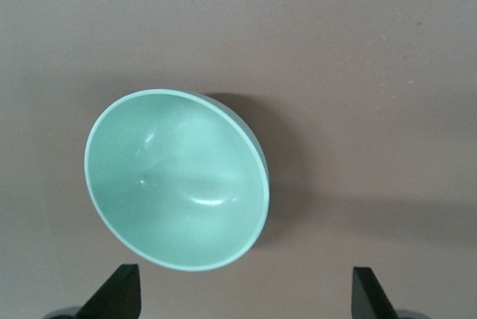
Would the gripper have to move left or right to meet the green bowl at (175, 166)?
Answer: Pretty sure it's left.
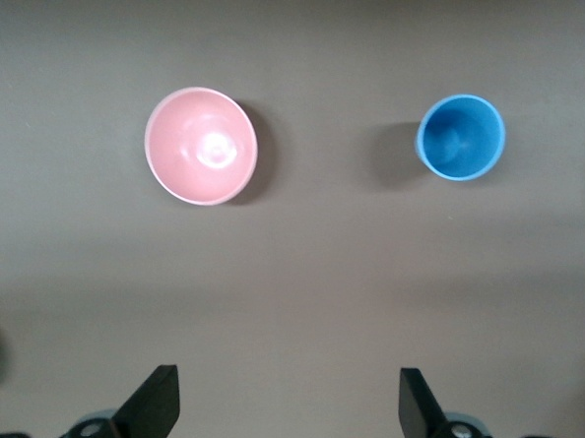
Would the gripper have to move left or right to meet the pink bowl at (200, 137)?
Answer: Pretty sure it's left.
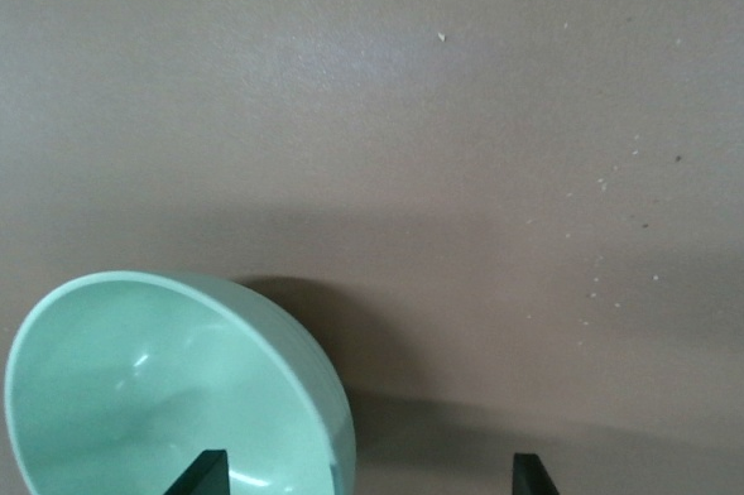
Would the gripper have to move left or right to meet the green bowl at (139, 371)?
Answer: Pretty sure it's left.
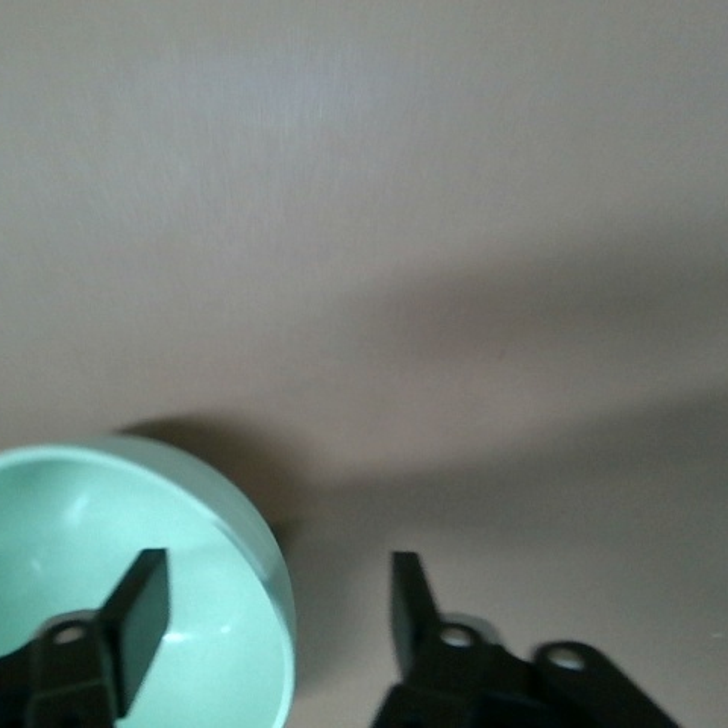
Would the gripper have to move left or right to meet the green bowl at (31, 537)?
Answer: Pretty sure it's left.
